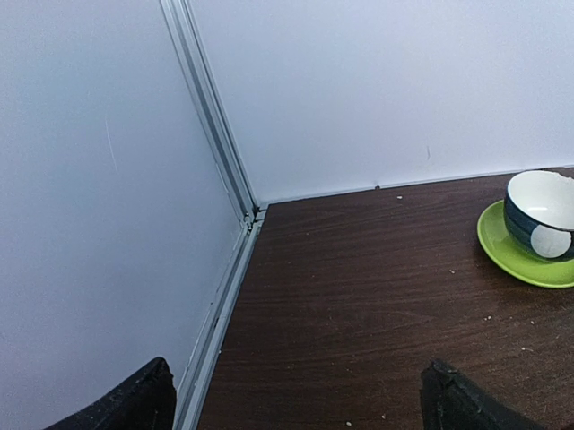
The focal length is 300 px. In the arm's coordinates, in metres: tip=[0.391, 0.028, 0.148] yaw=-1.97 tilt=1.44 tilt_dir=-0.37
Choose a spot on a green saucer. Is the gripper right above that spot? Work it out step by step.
Green saucer: at (536, 272)
Going straight down, the gripper lands: below the picture
Gap right in the picture ≈ 0.214 m
Gap up in the picture ≈ 0.121 m
Picture right, in the arm's axes = (cos(yaw), sin(yaw)) = (cos(-1.97), sin(-1.97)) = (-0.389, -0.921)
Picture up, in the arm's axes = (-sin(yaw), cos(yaw)) = (0.921, -0.389)
Move = gap right · picture right + gap up · picture up = 0.214 · (-0.389, -0.921) + 0.121 · (0.921, -0.389) = (0.028, -0.244) m
New position = tip + move = (0.391, 0.028) + (0.028, -0.244) = (0.419, -0.216) m
Distance to move = √(0.028² + (-0.244)²) = 0.246 m
Lined up (within 0.02 m)? 0.246 ≥ 0.02, so no
